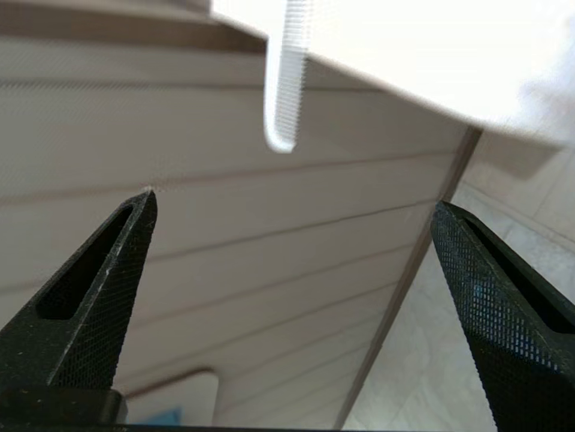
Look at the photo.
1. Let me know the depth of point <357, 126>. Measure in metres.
0.673
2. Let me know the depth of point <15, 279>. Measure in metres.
0.441
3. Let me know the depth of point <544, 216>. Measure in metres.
0.915
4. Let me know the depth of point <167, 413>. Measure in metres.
0.756
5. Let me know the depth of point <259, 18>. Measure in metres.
0.191
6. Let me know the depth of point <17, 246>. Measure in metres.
0.422
